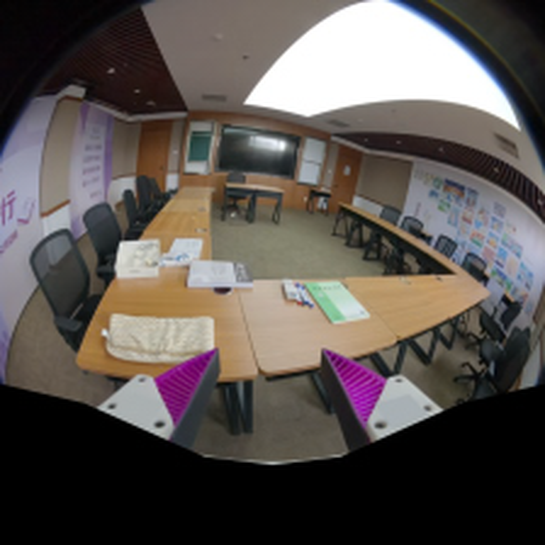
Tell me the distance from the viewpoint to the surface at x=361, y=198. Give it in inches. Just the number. 270.3
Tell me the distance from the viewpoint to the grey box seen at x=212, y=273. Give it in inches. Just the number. 35.9
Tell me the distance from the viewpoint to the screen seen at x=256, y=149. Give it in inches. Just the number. 207.4
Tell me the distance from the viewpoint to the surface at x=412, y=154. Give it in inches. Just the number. 168.1
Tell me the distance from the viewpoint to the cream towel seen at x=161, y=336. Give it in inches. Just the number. 21.7
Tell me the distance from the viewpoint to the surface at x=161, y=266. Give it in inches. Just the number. 36.7
